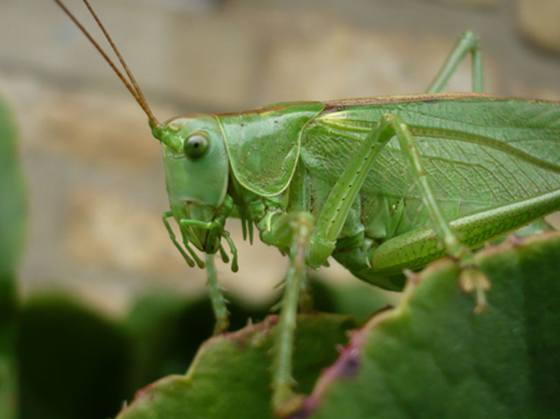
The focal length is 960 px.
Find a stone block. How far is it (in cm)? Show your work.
Position in the image: (354, 61)
Endpoints: (264, 55), (495, 66)
Size in the image = sqrt((495 - 264)**2 + (66 - 55)**2) = 231 px
Actual size ~ 19.0 cm
Depth = focal length * actual size / size in the image = 960 * 19.0 / 231 = 79.0 cm
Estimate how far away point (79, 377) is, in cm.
44.9
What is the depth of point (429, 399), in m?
0.24
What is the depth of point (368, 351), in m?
0.23
